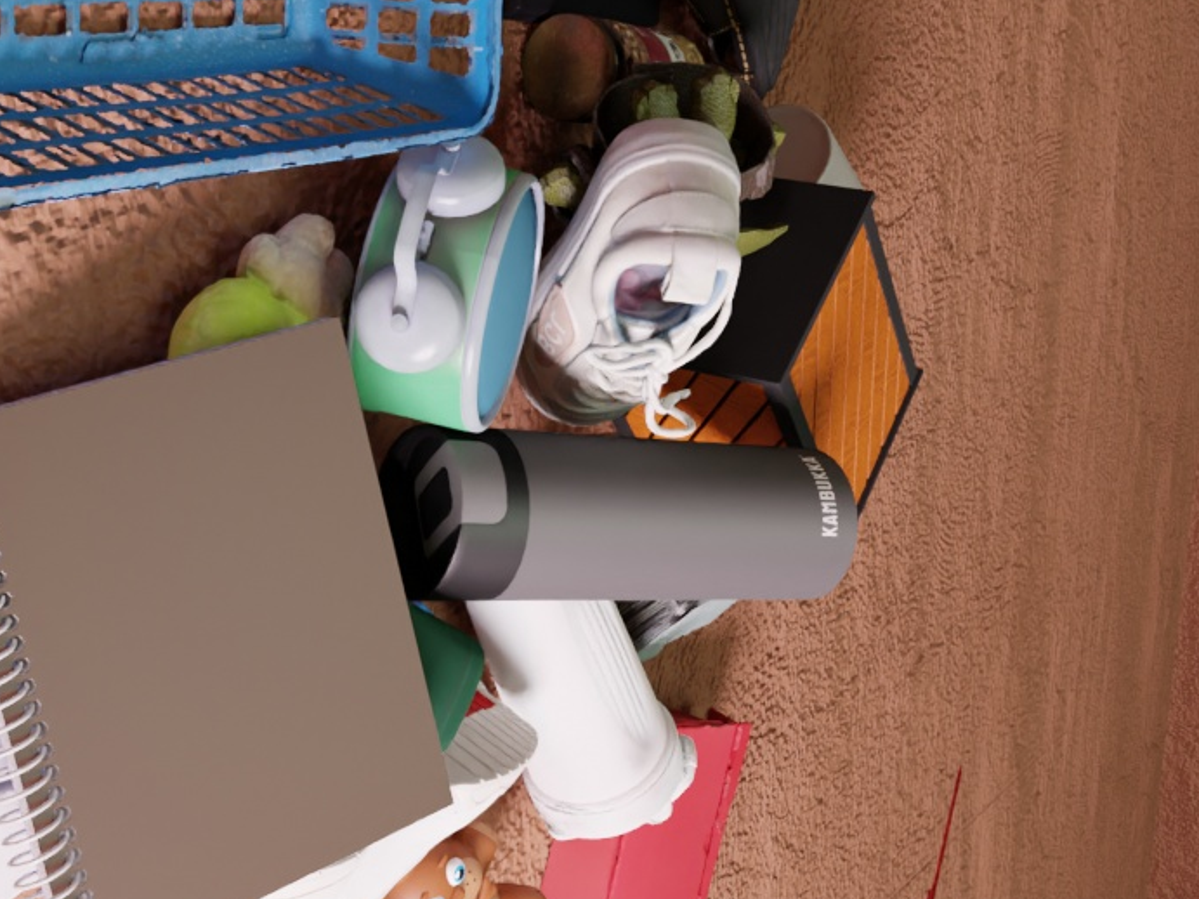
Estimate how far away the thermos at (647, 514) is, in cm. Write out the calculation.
Edge pixels: (384, 508), (856, 529)
Actual size across the line of sight ≈ 23.8 cm
Size in the image = √((856 − 384)² + (529 − 508)²) = 472 px
Focal length ≈ 1590 px
Depth = focal length × actual size ÷ size in the image = 1590 × 23.8 ÷ 472 = 80.2 cm
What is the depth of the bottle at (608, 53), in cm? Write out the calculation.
Edge pixels: (535, 111), (682, 36)
Actual size across the line of sight ≈ 8.9 cm
Size in the image = √((682 − 535)² + (111 − 36)²) = 165 px
Depth = focal length × actual size ÷ size in the image = 1590 × 8.9 ÷ 165 = 85.8 cm
